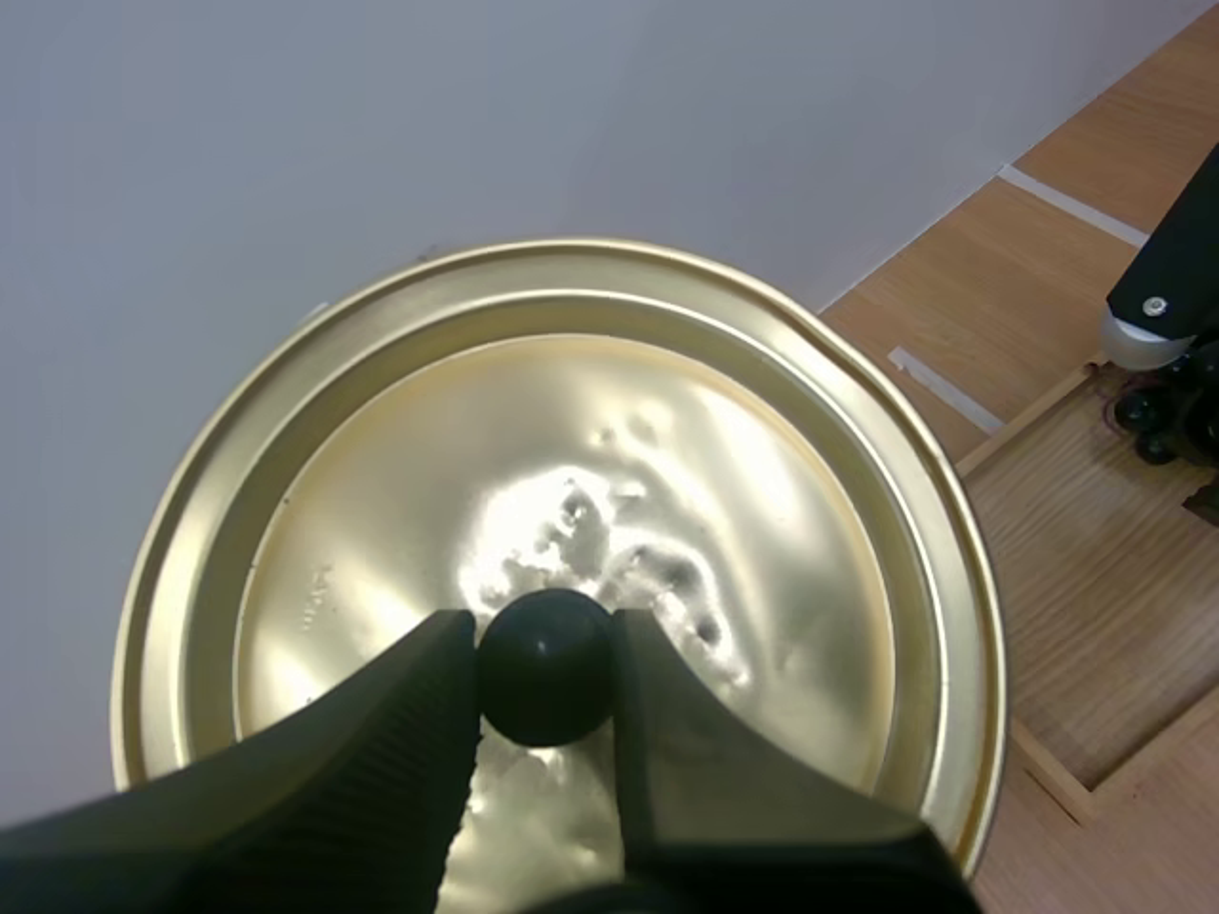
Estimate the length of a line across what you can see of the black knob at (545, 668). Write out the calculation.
True size ≈ 2.5 cm
Edge pixels: (545, 591), (545, 745)
Size in pixels = 745 - 591 = 154 px
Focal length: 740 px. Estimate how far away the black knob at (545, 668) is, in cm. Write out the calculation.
Depth = focal length × true size / size in pixels = 740 × 2.5 / 154 = 12.0 cm
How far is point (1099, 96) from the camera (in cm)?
53.6
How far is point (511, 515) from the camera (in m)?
0.16
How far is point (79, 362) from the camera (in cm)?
25.4
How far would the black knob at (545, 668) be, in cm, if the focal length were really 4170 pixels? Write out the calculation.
Depth = focal length × true size / size in pixels = 4170 × 2.5 / 154 = 67.7 cm
